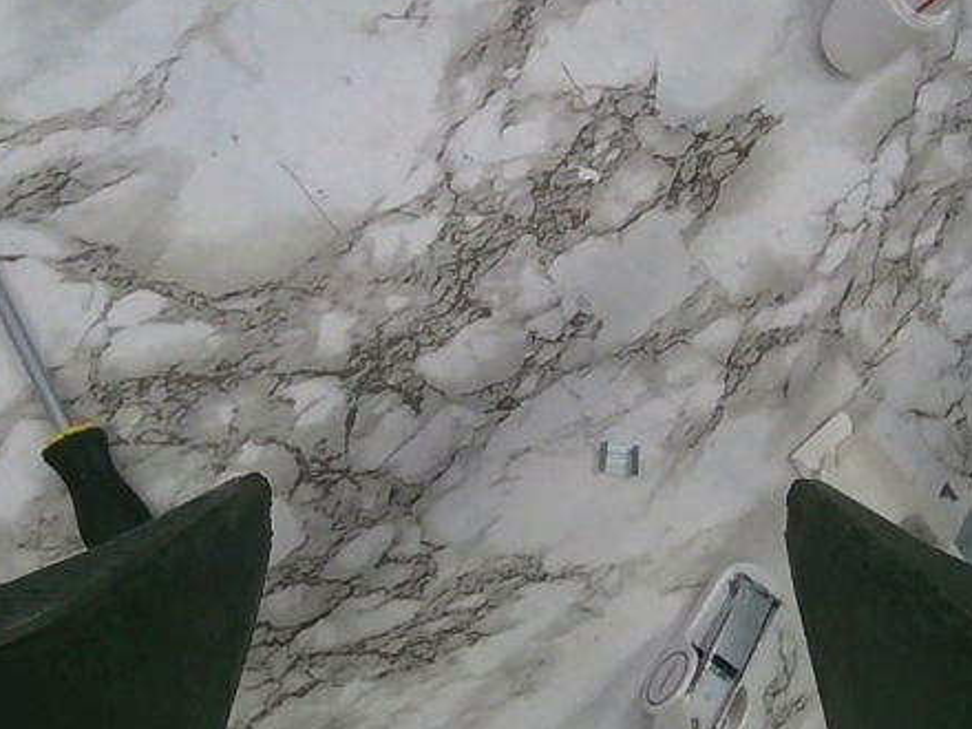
The marble lies ahead of the gripper tips, along the gripper axis, by 17.2 cm.
From the hand's current position, the small white oblong box at pixel x=694, y=690 is to the right.
The small white oblong box at pixel x=694, y=690 lies ahead of the gripper tips, along the gripper axis, by 2.7 cm.
